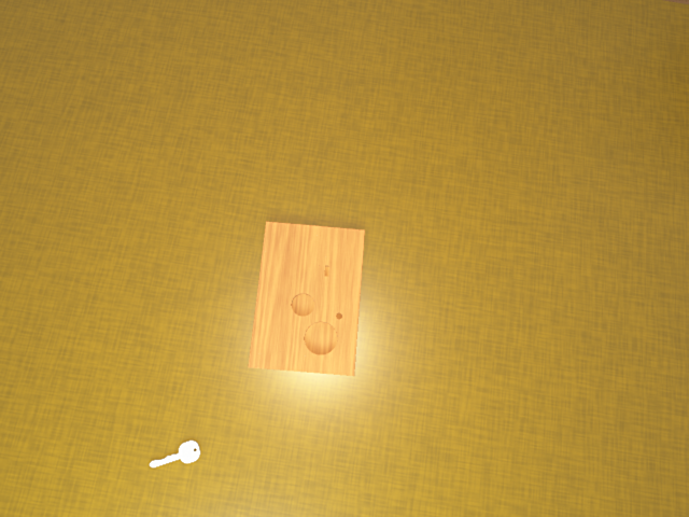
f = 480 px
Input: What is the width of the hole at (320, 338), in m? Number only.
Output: 0.038
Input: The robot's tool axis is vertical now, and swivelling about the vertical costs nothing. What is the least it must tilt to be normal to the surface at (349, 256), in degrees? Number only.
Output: 0
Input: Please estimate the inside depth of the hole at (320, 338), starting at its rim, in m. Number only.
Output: 0.006
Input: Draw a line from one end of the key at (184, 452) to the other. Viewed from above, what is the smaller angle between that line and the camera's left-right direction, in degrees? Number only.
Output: 18
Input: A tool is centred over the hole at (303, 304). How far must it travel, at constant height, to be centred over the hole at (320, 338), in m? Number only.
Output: 0.044
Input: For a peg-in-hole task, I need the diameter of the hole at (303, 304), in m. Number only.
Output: 0.027
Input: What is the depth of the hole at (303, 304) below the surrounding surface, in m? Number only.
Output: 0.005
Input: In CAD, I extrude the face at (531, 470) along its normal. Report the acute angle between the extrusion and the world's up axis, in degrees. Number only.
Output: 0
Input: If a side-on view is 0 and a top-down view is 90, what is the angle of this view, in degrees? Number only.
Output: 76
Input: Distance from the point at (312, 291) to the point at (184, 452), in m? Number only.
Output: 0.223
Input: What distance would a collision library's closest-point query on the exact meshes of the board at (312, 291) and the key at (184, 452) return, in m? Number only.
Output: 0.096
